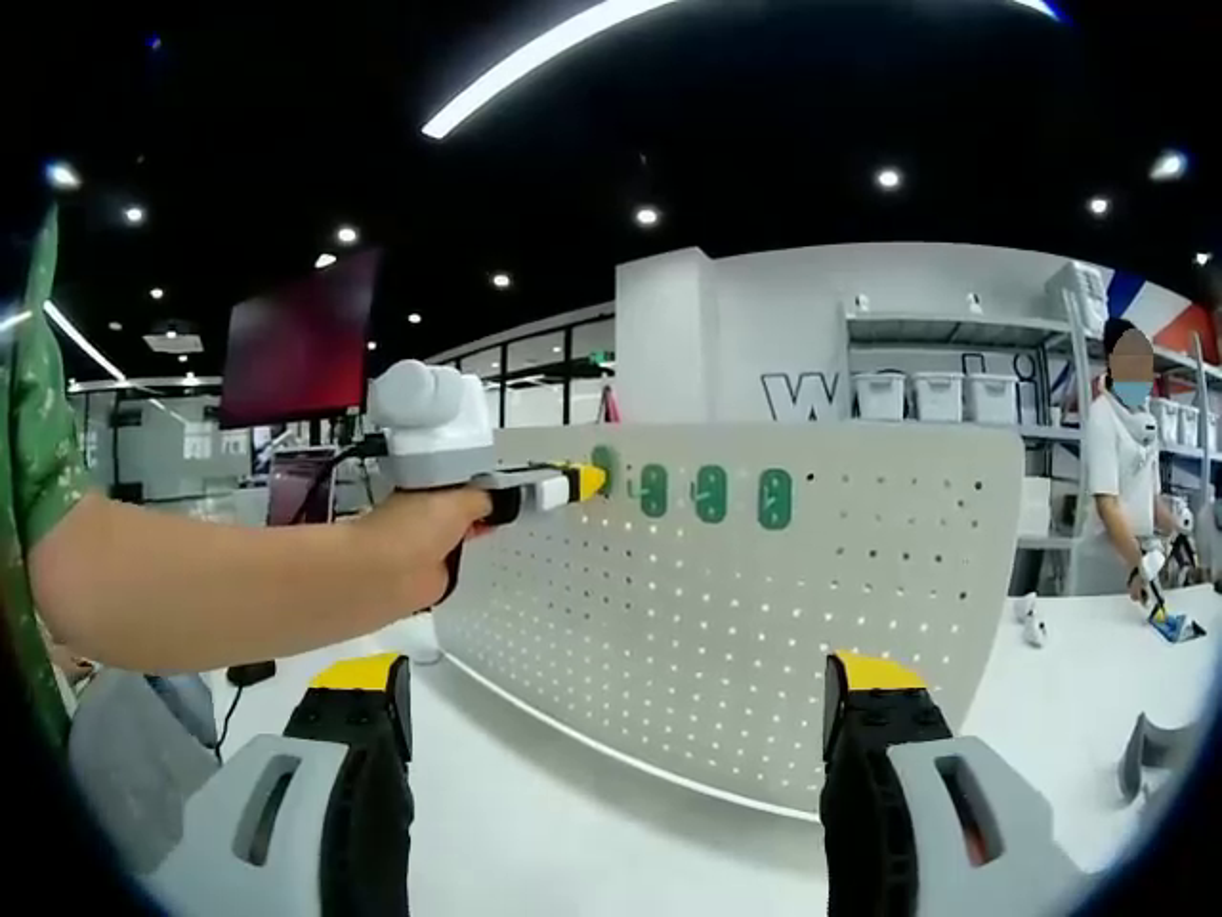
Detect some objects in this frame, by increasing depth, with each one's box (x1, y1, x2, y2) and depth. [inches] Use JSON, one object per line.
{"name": "white pegboard", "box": [437, 424, 1023, 814], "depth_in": 13.0}
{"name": "white plastic bin", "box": [911, 373, 964, 422], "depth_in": 59.1}
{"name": "white plastic bin", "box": [853, 373, 905, 420], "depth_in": 67.1}

